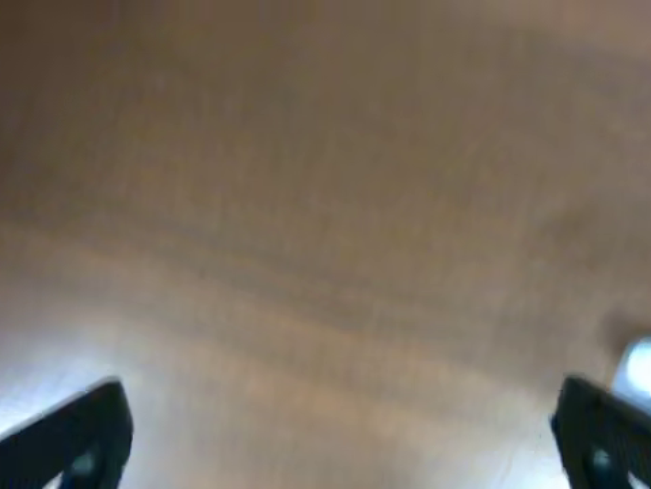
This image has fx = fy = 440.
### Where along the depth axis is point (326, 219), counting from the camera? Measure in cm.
~36.2cm

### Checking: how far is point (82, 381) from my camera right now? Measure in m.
~0.379m

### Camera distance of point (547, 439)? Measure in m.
~0.344m

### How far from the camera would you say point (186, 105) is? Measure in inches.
~14.7in

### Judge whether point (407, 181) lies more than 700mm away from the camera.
no

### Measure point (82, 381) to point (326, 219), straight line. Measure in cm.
~24.7cm

